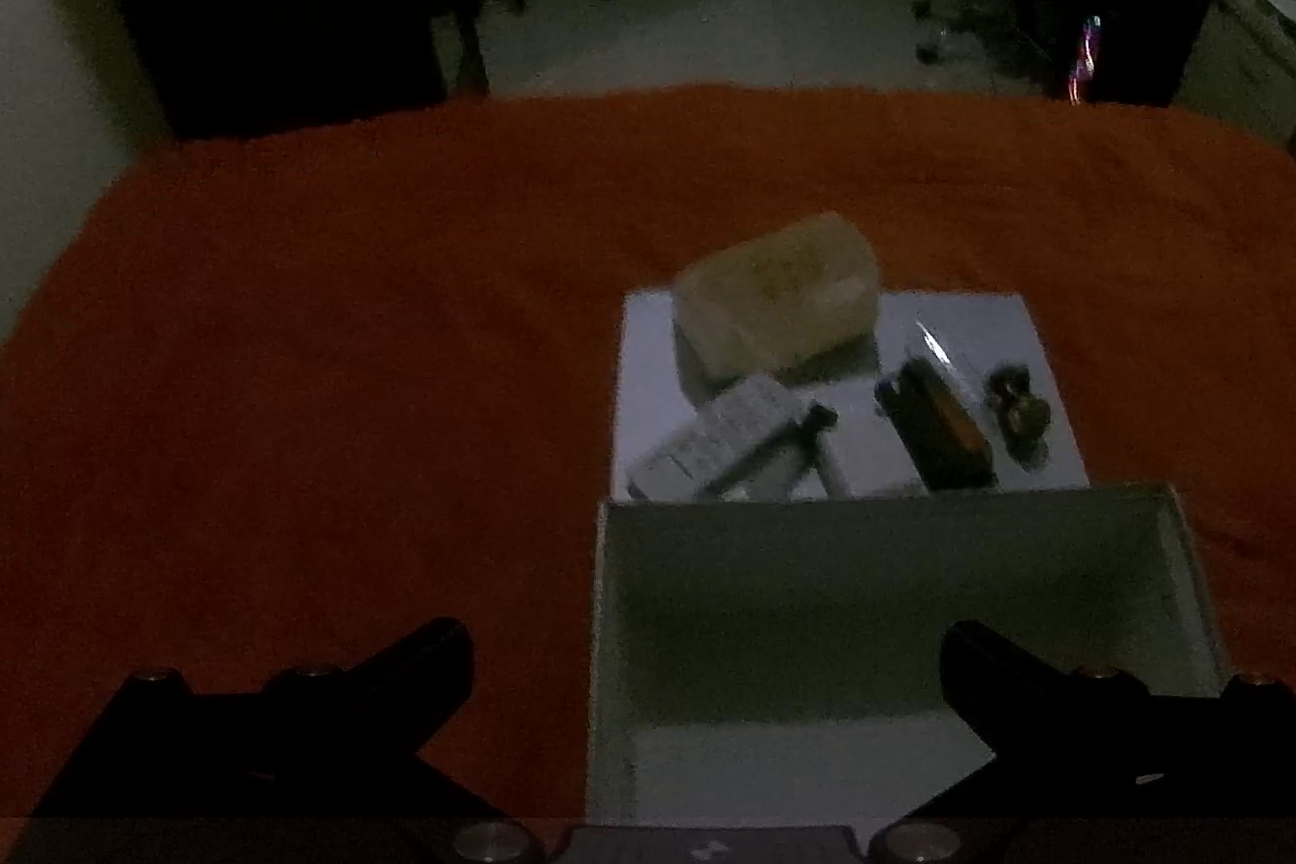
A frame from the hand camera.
Which thirds line would the empty white box located at (903, 549) have to cross the centre of the frame to reach: right or left?
Left

If the robot collected items in top-down order as shown in the photo, which of the beige tissue pack or the white remote would be collected earlier?
The beige tissue pack

